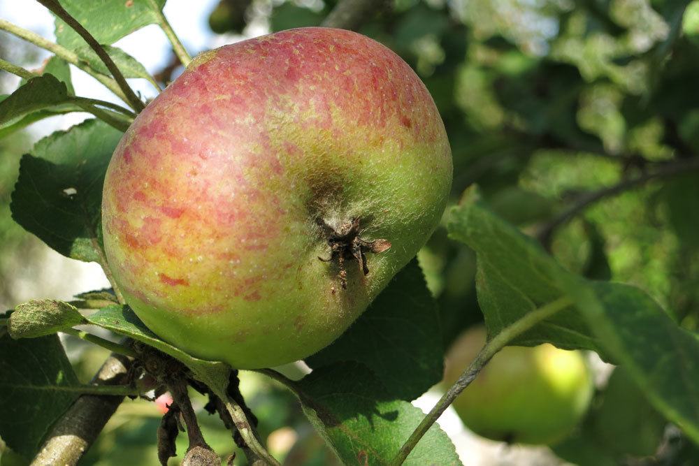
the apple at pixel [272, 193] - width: 3.1 in
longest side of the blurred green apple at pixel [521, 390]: 2.3 in
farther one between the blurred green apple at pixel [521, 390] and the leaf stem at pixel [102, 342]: the blurred green apple
